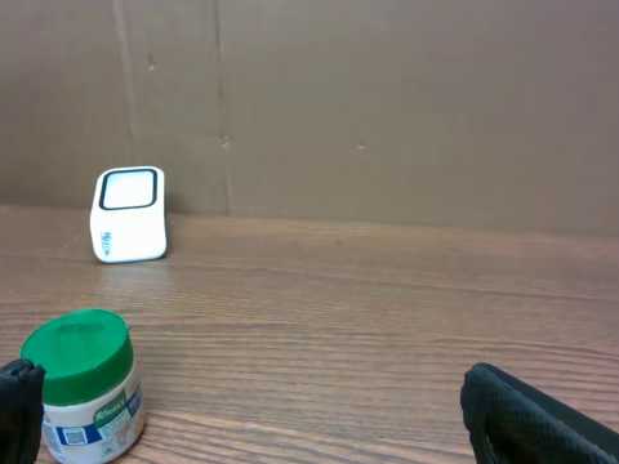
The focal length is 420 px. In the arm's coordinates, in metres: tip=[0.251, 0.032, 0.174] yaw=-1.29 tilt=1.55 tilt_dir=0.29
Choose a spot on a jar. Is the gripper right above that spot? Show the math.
Jar: at (88, 388)
Spot straight below the gripper: below the picture
Error right in the picture ≈ -0.105 m
Error up in the picture ≈ 0.107 m
Picture right, in the arm's axes = (cos(yaw), sin(yaw)) = (cos(-1.29), sin(-1.29)) = (0.277, -0.961)
Picture up, in the arm's axes = (-sin(yaw), cos(yaw)) = (0.961, 0.277)
Move = error right × picture right + error up × picture up = -0.105 × (0.277, -0.961) + 0.107 × (0.961, 0.277) = (0.074, 0.131) m
Goal = tip + move = (0.251, 0.032) + (0.074, 0.131) = (0.325, 0.163) m
Distance to move = √(0.074² + 0.131²) = 0.150 m
Lined up (within 0.02 m)? 0.150 ≥ 0.02, so no
